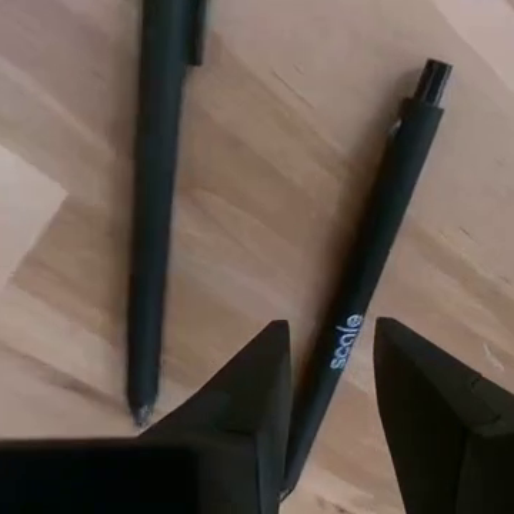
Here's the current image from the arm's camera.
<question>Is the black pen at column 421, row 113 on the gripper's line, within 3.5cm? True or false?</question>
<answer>false</answer>
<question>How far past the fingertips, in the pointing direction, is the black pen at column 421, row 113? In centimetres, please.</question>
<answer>1.7</answer>
